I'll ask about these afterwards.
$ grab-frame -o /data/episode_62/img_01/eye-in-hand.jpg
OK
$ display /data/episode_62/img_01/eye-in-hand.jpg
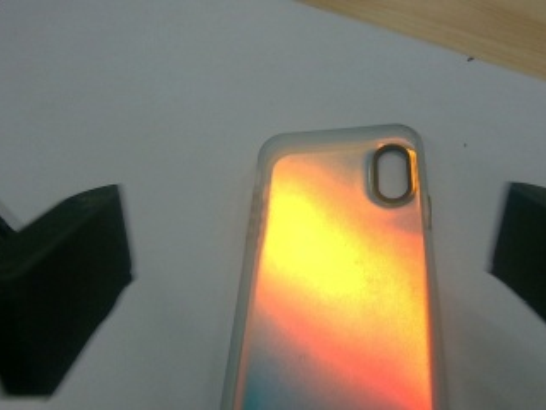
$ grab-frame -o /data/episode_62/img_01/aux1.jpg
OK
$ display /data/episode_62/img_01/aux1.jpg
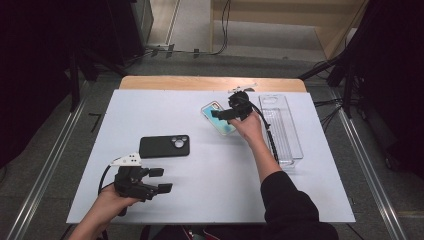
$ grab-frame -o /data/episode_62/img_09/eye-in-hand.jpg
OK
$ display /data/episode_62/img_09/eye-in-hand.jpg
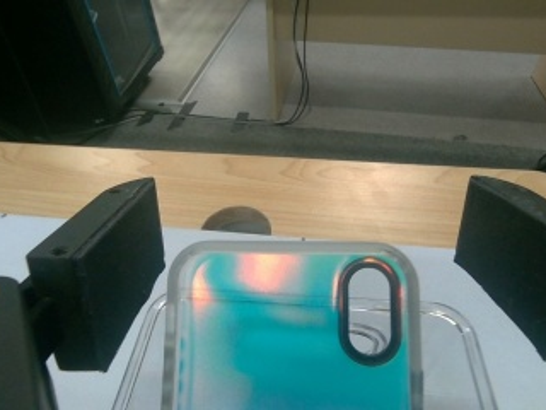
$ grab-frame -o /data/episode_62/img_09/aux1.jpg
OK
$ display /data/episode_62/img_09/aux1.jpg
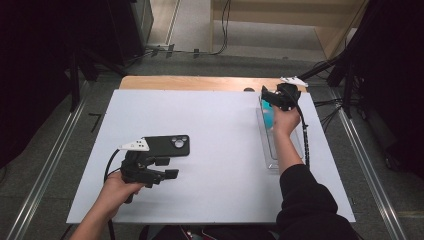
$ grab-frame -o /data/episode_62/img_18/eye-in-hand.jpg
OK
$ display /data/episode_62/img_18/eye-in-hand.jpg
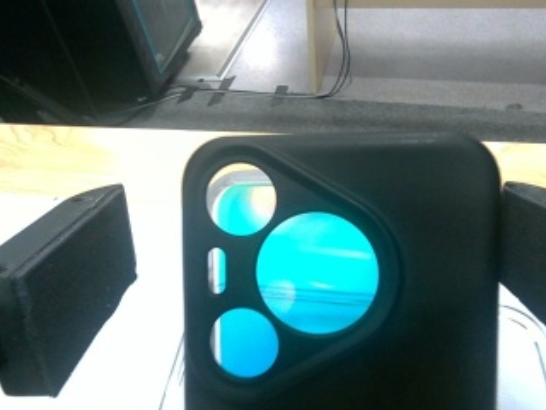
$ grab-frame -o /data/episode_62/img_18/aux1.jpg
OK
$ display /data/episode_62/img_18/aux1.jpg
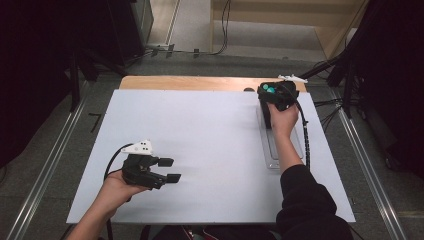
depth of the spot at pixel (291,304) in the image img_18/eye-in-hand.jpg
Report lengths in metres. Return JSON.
{"answer_m": 0.098}
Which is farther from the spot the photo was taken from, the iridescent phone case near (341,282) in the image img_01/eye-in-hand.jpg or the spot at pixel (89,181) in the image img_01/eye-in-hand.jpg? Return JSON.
{"answer": "spot at pixel (89,181) in the image img_01/eye-in-hand.jpg"}
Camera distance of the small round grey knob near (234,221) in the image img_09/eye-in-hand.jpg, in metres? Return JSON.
{"answer_m": 0.269}
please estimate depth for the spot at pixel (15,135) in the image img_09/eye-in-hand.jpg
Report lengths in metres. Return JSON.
{"answer_m": 1.259}
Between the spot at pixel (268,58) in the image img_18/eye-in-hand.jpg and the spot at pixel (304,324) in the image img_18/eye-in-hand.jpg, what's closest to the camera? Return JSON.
{"answer": "spot at pixel (304,324) in the image img_18/eye-in-hand.jpg"}
